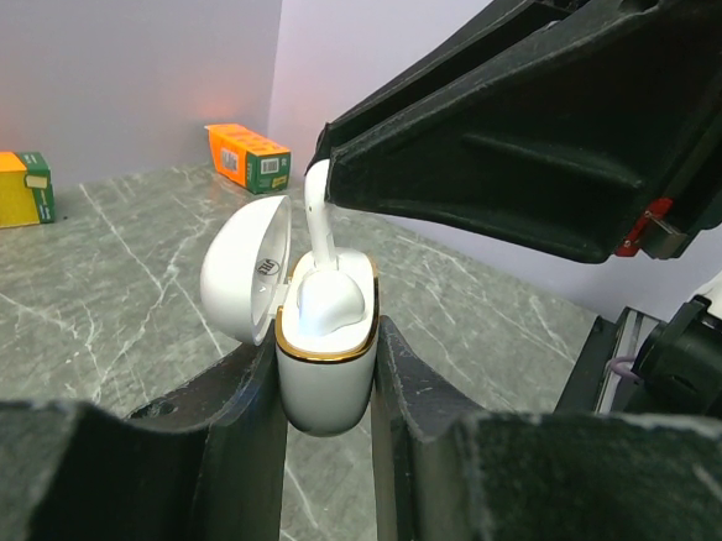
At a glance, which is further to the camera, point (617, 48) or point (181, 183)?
point (181, 183)

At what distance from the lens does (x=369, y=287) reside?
125 millimetres

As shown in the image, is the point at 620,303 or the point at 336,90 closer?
the point at 620,303

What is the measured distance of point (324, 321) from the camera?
11.4 cm

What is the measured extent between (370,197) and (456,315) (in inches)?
19.55

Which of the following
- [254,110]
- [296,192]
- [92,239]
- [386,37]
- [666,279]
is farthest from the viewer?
[254,110]

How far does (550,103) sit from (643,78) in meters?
0.021

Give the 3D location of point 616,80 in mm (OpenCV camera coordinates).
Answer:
(58, -43, 110)

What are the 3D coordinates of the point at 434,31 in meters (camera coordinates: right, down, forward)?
(0.110, -0.359, 0.720)

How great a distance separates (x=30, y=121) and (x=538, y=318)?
0.717m

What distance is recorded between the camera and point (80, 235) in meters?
0.589

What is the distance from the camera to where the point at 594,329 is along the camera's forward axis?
64.1 cm

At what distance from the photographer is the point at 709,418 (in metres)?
0.372

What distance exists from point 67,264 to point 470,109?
0.549 metres

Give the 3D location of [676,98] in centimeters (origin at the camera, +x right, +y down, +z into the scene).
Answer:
(7.3, -4.0, 11.2)

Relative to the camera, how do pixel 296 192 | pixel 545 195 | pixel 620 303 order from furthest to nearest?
pixel 296 192 > pixel 620 303 > pixel 545 195

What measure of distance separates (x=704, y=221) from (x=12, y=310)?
536mm

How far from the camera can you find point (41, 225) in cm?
59.1

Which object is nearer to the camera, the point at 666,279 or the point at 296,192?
the point at 666,279

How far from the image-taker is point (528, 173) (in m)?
0.125

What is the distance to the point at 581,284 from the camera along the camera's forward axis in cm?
72.6

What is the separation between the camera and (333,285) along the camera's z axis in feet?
0.381

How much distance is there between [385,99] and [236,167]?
729mm
